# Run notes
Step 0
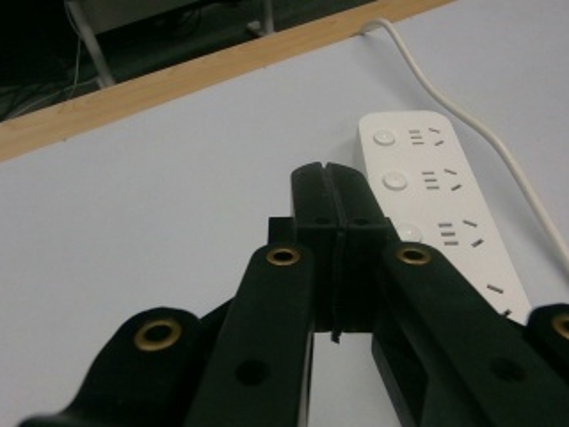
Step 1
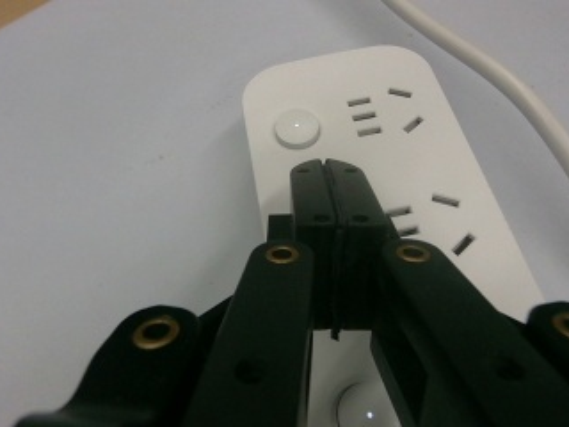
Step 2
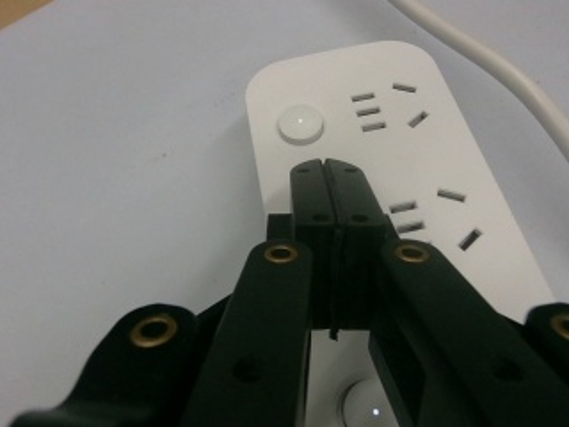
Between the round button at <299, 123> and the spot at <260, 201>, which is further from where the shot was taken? spot at <260, 201>
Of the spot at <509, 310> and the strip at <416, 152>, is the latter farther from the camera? Yes.
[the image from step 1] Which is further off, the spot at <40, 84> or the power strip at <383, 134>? spot at <40, 84>
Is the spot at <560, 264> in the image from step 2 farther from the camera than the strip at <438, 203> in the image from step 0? No.
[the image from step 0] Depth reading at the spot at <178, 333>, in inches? 2.5
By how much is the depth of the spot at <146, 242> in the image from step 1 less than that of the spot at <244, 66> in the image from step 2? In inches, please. 1.5
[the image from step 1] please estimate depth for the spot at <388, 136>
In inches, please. 4.9
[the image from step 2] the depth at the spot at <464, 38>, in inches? 5.9
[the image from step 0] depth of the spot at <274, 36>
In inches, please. 19.6
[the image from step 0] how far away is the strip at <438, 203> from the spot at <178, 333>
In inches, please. 8.1
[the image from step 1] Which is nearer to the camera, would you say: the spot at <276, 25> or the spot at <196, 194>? spot at <196, 194>
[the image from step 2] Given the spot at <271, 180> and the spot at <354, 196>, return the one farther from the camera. spot at <271, 180>
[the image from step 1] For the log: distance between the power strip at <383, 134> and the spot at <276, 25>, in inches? 4.4
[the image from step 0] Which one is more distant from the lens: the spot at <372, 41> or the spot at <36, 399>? spot at <372, 41>
